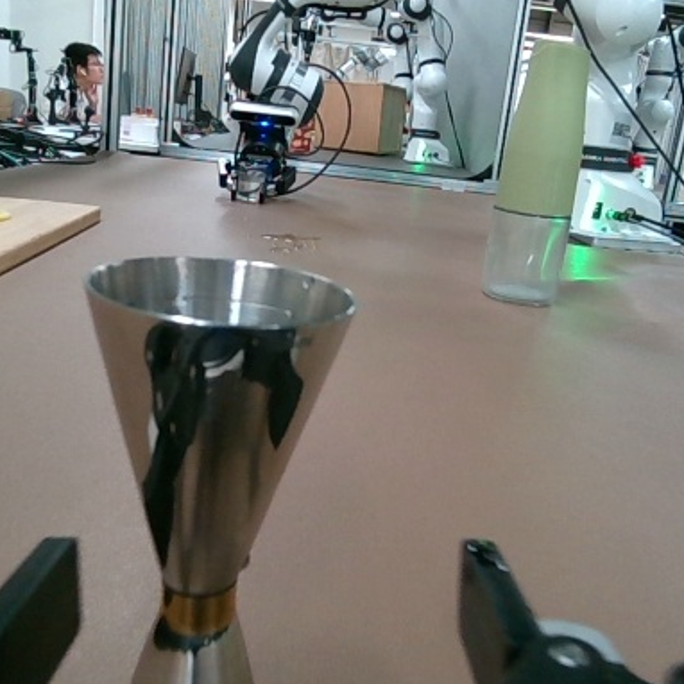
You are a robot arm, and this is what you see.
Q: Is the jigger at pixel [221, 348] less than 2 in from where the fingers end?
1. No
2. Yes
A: 1
